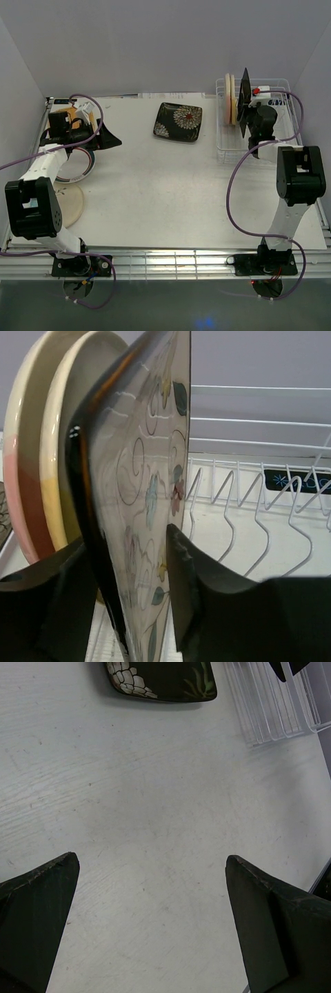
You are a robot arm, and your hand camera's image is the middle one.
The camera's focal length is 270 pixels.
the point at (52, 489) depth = 12.7 cm.
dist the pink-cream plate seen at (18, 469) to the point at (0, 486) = 22.0 cm.
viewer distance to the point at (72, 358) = 13.9 cm.
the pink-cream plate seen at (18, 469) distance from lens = 12.4 cm.
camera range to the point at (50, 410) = 13.0 cm.
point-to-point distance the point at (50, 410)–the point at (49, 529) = 6.0 cm.
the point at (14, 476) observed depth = 12.4 cm.
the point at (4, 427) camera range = 12.7 cm.
